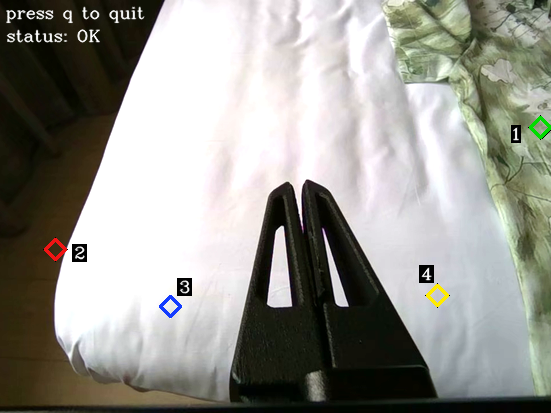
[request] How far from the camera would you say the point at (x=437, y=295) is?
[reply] Around 11.1 inches
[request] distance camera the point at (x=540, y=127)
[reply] Around 15.5 inches
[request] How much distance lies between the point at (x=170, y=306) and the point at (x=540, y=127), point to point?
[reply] Around 15.9 inches
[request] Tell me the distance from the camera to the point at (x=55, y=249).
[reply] Around 40.6 inches
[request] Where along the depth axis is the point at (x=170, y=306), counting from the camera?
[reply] Around 10.5 inches
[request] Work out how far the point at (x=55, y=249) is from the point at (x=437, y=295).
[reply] Around 41.6 inches
